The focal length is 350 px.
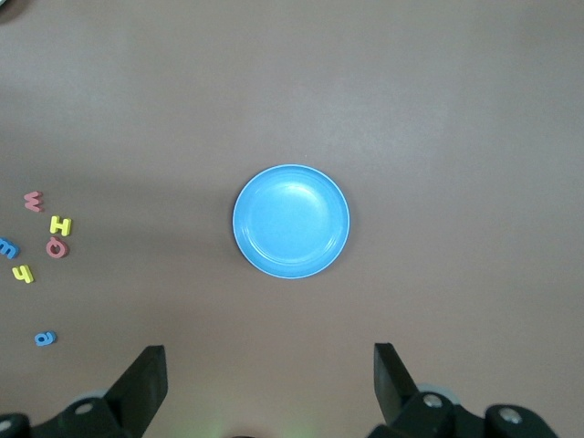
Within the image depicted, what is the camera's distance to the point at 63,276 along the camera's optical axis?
2.094 feet

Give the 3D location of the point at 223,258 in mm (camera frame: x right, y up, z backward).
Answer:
(-127, -68, -633)

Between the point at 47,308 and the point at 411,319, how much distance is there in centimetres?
67.7

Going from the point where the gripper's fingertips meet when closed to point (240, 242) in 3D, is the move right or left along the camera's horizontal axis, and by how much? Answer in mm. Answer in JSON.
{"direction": "left", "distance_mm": 81}

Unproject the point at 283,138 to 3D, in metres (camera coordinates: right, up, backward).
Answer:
(-0.018, 0.139, -0.596)

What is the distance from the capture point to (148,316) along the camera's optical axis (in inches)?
25.70

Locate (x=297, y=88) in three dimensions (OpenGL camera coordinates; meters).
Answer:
(0.006, 0.217, -0.582)

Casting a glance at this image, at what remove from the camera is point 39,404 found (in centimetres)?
68.6

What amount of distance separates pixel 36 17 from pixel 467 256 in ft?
2.707

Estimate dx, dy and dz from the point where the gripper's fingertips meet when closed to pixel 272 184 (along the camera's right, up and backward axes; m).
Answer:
(-0.026, 0.121, -0.441)

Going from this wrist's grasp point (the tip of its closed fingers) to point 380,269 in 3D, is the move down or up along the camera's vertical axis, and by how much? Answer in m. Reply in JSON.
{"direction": "down", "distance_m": 0.029}

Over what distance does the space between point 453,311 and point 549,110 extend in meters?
0.384

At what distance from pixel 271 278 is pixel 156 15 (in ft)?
1.561

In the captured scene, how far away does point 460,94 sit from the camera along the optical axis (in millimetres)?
585

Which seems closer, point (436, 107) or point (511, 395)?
point (436, 107)

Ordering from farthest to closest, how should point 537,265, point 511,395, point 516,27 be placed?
1. point 511,395
2. point 537,265
3. point 516,27

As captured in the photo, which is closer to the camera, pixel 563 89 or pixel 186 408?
pixel 563 89

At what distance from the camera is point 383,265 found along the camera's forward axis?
63.7 centimetres

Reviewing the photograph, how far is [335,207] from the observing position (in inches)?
24.01

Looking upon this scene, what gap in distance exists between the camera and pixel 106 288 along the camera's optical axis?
0.643 meters

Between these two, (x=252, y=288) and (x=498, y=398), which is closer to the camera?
(x=252, y=288)

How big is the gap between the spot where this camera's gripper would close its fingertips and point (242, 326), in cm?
51.9

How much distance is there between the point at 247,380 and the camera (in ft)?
2.224

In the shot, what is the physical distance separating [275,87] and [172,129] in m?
0.185

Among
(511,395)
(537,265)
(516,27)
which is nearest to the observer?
(516,27)

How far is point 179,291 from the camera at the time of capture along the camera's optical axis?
2.114 feet

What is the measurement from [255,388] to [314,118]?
0.516 meters
